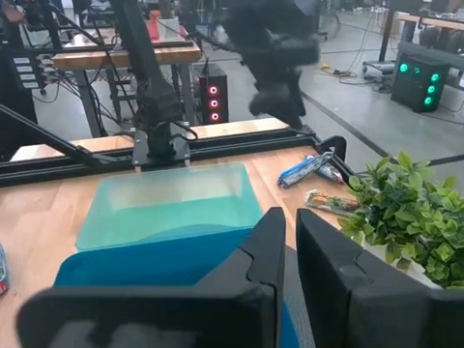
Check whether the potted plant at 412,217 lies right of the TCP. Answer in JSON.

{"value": true}

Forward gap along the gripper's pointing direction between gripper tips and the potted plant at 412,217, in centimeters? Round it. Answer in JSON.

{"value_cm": 24}

